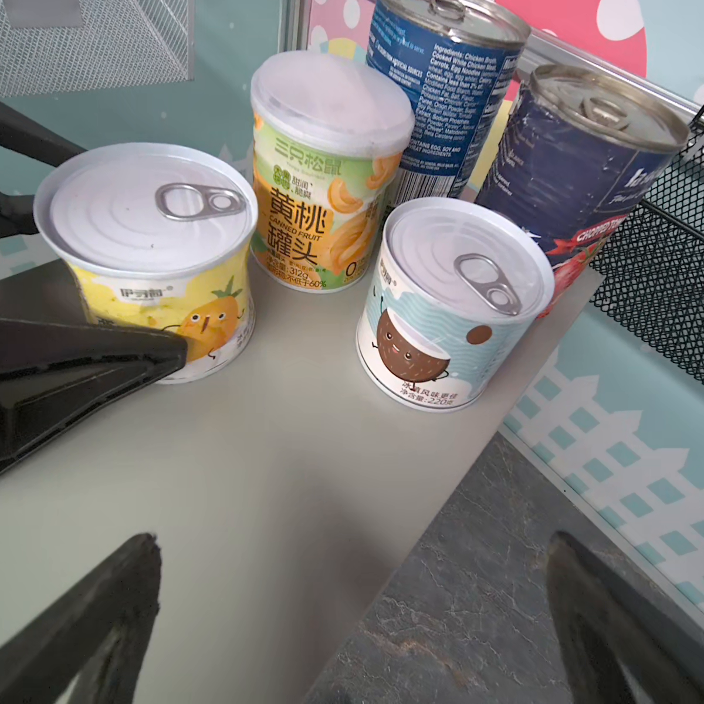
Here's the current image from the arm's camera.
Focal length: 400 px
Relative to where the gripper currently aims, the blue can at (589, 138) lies 10.1 cm right and 8.3 cm up.
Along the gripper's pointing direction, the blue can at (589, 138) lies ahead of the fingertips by 11.8 cm.
